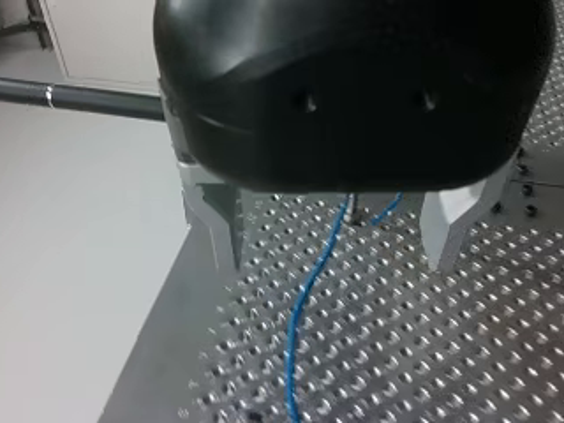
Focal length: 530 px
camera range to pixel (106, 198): 1.542 m
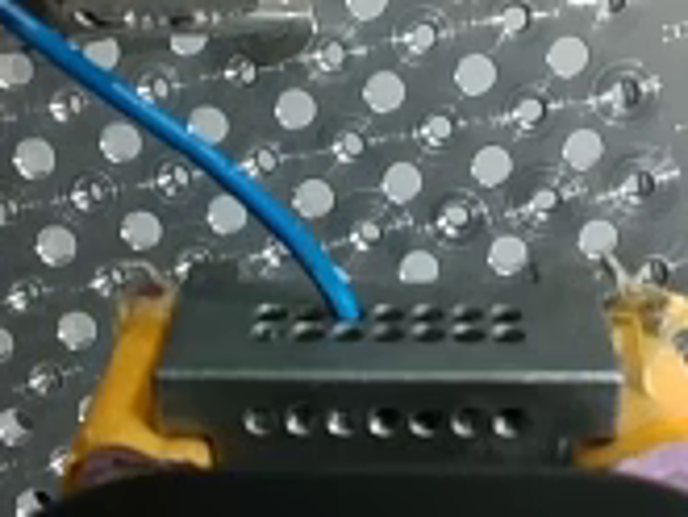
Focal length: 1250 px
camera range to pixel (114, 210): 0.297 m
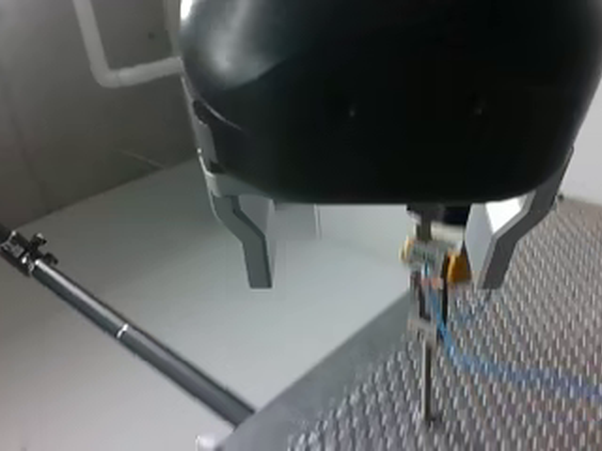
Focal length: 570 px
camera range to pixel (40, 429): 1.514 m
